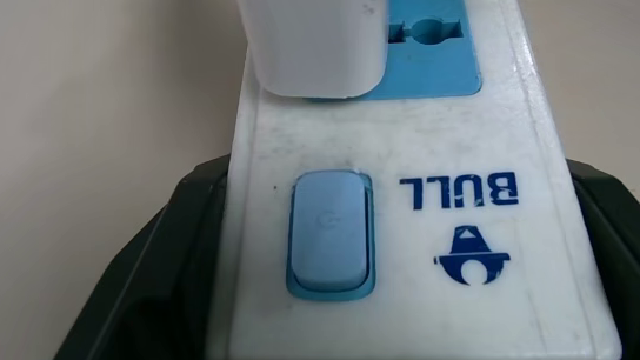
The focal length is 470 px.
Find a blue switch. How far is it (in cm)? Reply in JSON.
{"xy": [331, 251], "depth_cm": 6.9}
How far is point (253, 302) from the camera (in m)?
0.07
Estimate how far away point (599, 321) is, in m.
0.06
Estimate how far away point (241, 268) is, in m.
0.07
